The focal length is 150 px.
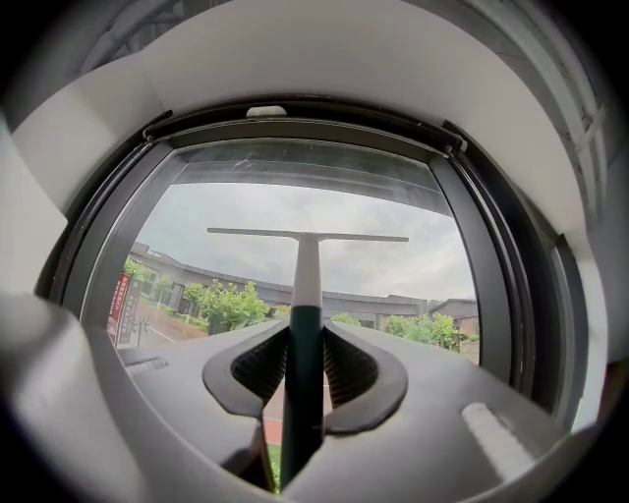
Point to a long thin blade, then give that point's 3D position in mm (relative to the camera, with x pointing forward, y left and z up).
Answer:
[307, 236], at (141, 3, 11)

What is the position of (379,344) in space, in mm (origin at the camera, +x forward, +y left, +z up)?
(64, -35, -49)

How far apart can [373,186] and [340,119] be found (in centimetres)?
14.4

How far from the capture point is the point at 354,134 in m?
0.28

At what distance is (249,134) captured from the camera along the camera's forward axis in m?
0.31

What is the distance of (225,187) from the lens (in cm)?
28.0

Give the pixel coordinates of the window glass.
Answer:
(247, 206)

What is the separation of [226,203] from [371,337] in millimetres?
306

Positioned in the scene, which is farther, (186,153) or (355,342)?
(186,153)

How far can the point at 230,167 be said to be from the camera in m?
0.30

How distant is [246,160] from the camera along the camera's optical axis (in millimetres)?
302

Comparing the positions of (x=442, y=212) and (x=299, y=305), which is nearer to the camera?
(x=299, y=305)

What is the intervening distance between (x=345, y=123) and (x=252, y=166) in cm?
21.4

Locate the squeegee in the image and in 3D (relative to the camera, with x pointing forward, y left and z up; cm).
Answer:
[307, 271], at (11.6, 0.3, -1.9)

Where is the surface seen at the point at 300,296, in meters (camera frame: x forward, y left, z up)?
(0.103, 0.007, -0.035)

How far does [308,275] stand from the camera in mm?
113

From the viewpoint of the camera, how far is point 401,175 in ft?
0.94

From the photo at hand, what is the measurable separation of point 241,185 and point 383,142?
0.34 m

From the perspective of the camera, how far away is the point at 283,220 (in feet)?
0.80

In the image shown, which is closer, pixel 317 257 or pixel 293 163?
pixel 317 257
